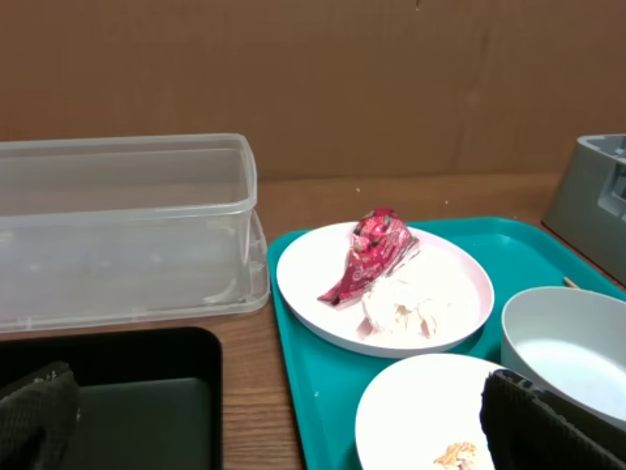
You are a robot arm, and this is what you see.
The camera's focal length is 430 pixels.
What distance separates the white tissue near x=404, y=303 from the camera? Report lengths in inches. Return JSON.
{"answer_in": 14}
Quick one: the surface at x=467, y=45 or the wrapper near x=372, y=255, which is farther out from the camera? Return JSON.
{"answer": "surface at x=467, y=45"}
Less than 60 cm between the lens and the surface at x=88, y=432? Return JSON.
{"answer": true}
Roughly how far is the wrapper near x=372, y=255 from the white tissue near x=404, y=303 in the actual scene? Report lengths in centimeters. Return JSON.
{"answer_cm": 6}
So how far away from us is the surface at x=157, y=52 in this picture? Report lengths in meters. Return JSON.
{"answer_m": 0.50}
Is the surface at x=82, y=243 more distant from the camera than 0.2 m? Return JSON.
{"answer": true}
